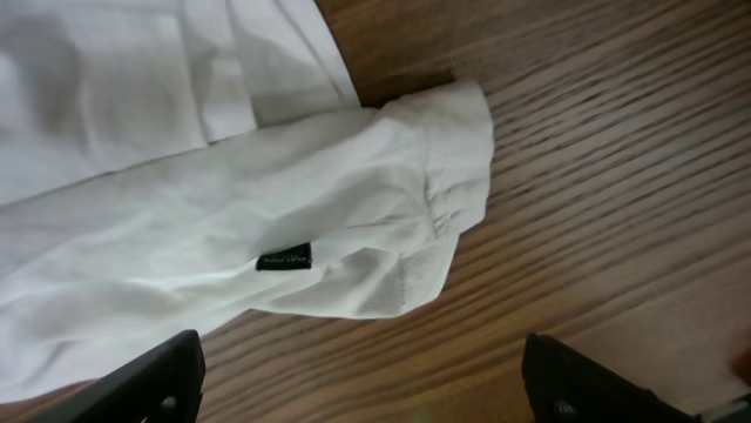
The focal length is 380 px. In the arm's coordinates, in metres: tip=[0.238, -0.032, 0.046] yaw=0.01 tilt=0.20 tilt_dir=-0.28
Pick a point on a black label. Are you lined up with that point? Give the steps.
Black label: pixel (293, 259)
Spot straight below the gripper: (350, 260)
Gap right in the picture ≈ -0.018 m
Gap up in the picture ≈ 0.006 m
Picture right, in the arm's axes = (cos(yaw), sin(yaw)) = (cos(0.01), sin(0.01)) = (1.000, 0.010)
Picture up, in the arm's axes = (-sin(yaw), cos(yaw)) = (-0.010, 1.000)
Move = gap right × picture right + gap up × picture up = -0.018 × (1.000, 0.010) + 0.006 × (-0.010, 1.000) = (-0.018, 0.006) m
New position = tip + move = (0.238, -0.032) + (-0.018, 0.006) = (0.220, -0.026) m
Distance to move = √((-0.018)² + 0.006²) = 0.019 m
Lined up (within 0.02 m)? 0.019 < 0.02, so yes
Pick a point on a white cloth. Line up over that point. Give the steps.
White cloth: pixel (132, 248)
Spot straight below the gripper: (350, 260)
Gap right in the picture ≈ -0.062 m
Gap up in the picture ≈ 0.016 m
Picture right, in the arm's axes = (cos(yaw), sin(yaw)) = (cos(0.01), sin(0.01)) = (1.000, 0.010)
Picture up, in the arm's axes = (-sin(yaw), cos(yaw)) = (-0.010, 1.000)
Move = gap right × picture right + gap up × picture up = -0.062 × (1.000, 0.010) + 0.016 × (-0.010, 1.000) = (-0.062, 0.015) m
New position = tip + move = (0.238, -0.032) + (-0.062, 0.015) = (0.176, -0.017) m
Distance to move = √((-0.062)² + 0.015²) = 0.064 m
Lined up before moving (within 0.02 m)? 0.064 ≥ 0.02, so no
